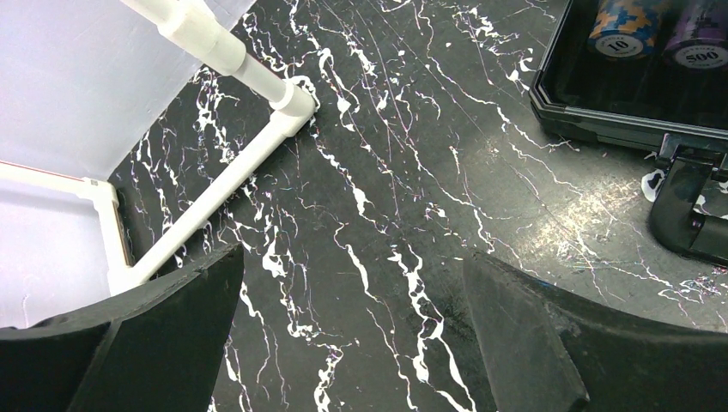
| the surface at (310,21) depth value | 46cm. |
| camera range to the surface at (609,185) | 26cm. |
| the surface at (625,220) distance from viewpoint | 25cm. |
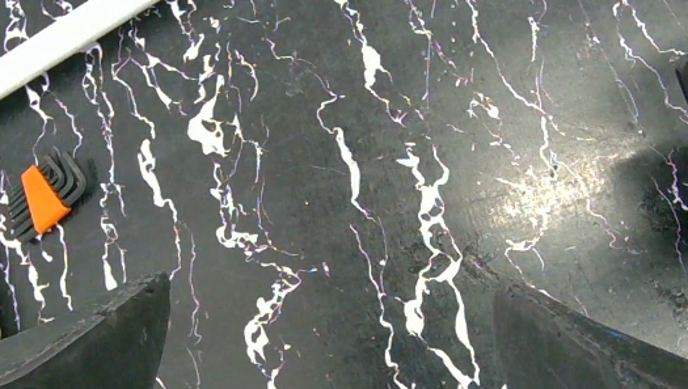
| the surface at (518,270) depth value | 32cm. |
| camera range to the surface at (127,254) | 41cm. |
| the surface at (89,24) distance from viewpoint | 43cm. |
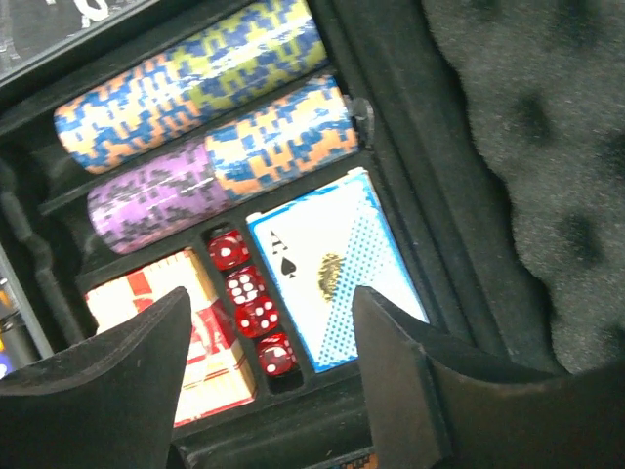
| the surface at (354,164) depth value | 22cm. |
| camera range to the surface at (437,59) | 18cm. |
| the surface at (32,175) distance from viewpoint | 23cm. |
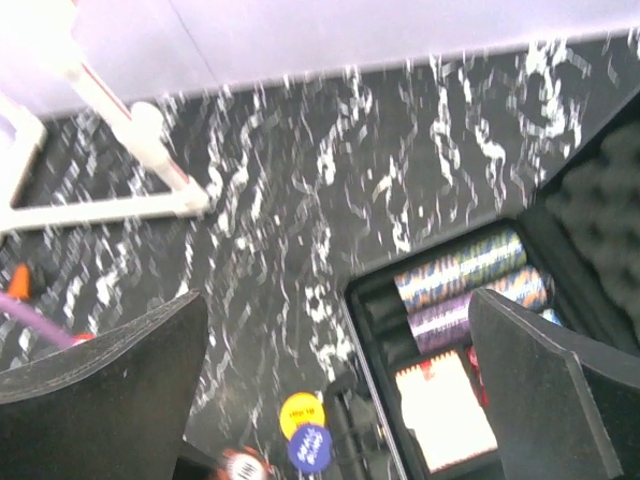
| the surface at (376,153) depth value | 63cm. |
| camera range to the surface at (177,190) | 62cm. |
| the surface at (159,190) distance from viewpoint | 71cm. |
